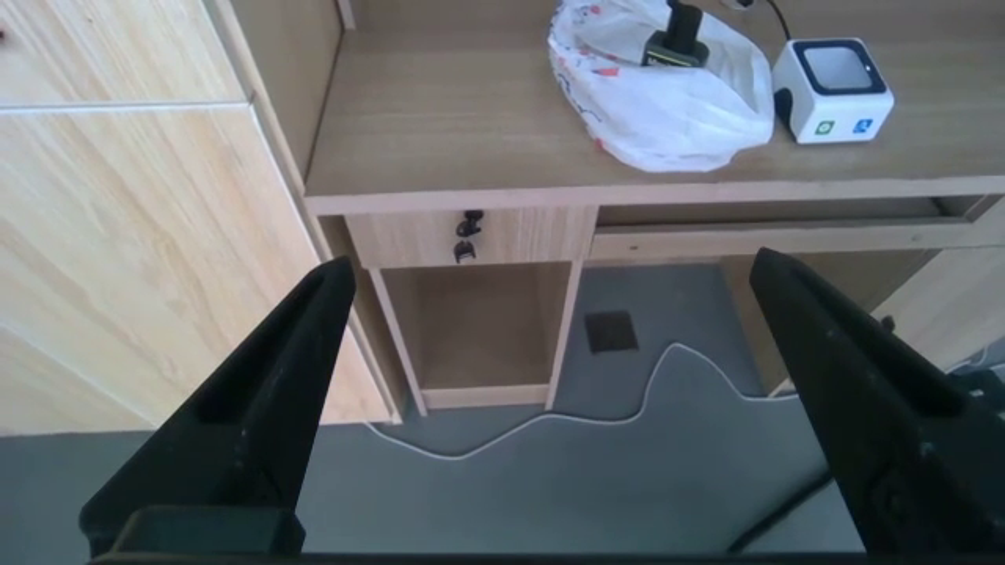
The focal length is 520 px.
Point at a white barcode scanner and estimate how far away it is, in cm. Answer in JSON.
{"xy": [842, 87], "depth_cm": 57.8}
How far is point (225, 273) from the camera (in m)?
0.633
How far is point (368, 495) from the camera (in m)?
1.025
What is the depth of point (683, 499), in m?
1.049
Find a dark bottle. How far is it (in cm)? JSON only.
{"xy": [680, 36], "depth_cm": 52.6}
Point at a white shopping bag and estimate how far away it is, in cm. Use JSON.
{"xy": [630, 127], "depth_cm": 54.4}
